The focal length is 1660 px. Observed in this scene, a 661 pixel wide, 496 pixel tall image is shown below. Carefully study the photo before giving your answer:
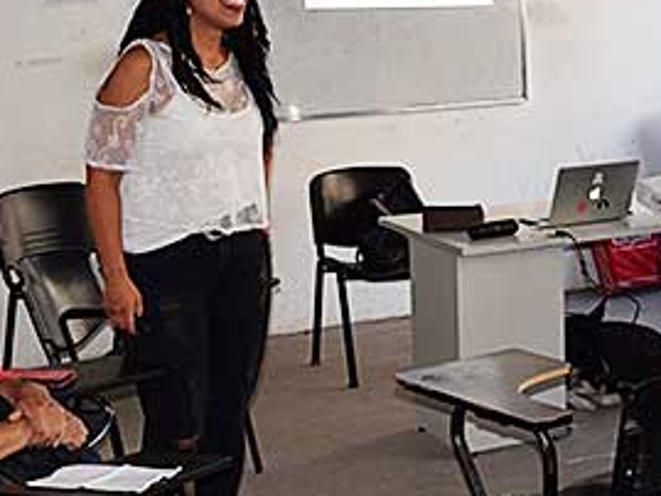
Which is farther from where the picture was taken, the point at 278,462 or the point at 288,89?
the point at 288,89

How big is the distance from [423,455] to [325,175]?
171 centimetres

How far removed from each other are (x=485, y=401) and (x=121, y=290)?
0.96 metres

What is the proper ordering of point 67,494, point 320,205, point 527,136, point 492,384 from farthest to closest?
point 527,136, point 320,205, point 492,384, point 67,494

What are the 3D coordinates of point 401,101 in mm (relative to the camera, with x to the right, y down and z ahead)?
(328, -674, 7674)

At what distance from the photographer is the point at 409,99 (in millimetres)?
7697

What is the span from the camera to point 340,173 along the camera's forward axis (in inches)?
270

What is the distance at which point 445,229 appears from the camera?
5.38 m

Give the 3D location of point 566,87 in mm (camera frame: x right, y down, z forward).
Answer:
(1154, -789, 8083)

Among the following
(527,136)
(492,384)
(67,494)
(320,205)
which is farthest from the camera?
(527,136)

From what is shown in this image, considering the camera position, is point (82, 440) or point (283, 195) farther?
point (283, 195)

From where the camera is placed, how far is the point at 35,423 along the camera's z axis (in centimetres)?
328

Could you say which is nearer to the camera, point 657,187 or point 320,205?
point 657,187

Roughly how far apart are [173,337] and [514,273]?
1644 mm

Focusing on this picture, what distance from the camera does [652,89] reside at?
8.29m

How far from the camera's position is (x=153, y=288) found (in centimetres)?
400

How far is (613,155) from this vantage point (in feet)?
27.0

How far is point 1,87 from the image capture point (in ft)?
22.9

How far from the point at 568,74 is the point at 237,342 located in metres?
4.42

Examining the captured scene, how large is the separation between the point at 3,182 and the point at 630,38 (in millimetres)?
3167

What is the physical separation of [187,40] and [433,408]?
7.15 feet

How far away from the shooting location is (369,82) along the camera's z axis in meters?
7.60

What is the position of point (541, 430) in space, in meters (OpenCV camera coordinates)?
(0.42, 0.36, 3.28)
